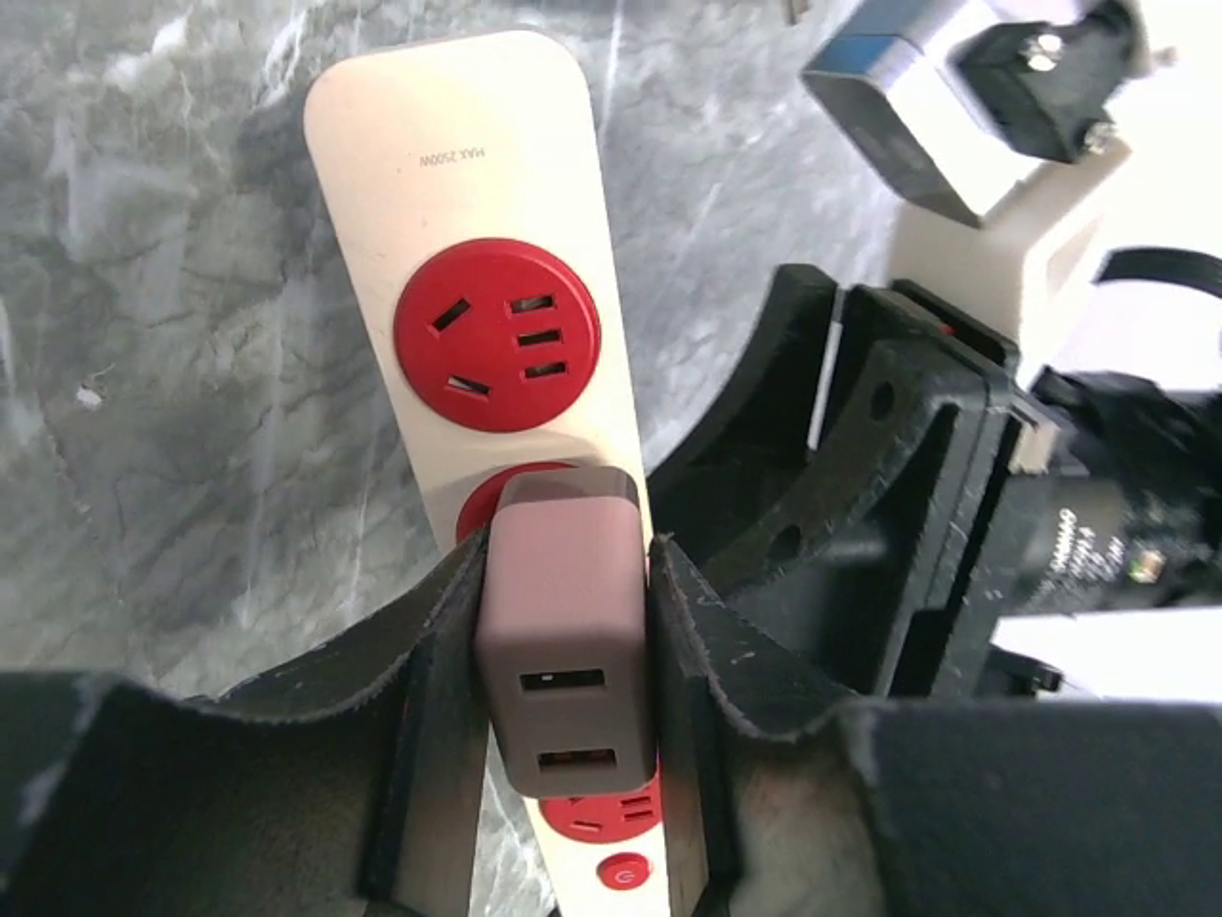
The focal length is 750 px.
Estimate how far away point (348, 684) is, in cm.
7.6
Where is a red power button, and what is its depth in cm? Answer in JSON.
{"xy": [625, 870], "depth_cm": 21.9}
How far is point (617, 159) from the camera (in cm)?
24.9
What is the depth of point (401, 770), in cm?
7.7
